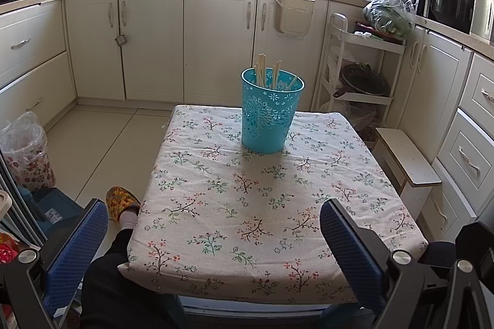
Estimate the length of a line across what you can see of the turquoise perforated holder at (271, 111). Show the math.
Actual size ≈ 10.6 cm
Edge pixels: (242, 110), (294, 113)
Size in the image = √((294 − 242)² + (113 − 110)²) = 52 px
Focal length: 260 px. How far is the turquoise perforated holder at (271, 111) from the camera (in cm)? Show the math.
Depth = focal length × actual size ÷ size in the image = 260 × 10.6 ÷ 52 = 53.0 cm
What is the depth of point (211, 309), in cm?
62.0
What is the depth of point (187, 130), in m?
0.63
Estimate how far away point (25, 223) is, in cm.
53.7
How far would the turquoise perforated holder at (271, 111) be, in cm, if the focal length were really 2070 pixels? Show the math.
Depth = focal length × actual size ÷ size in the image = 2070 × 10.6 ÷ 52 = 422.0 cm
